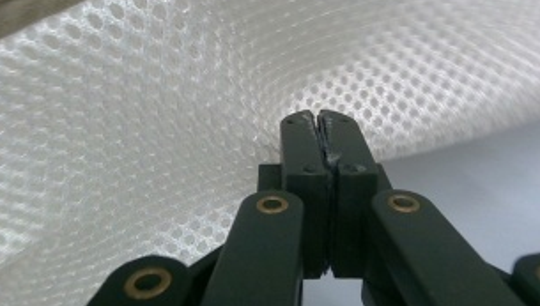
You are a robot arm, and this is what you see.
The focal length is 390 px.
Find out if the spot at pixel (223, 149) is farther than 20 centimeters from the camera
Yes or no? No
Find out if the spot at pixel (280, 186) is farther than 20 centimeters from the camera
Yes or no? No
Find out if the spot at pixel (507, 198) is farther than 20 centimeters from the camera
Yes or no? No
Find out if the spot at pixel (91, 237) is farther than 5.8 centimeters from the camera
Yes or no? Yes
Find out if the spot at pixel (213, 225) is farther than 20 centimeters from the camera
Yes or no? No
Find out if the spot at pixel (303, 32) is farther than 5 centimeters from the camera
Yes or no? Yes
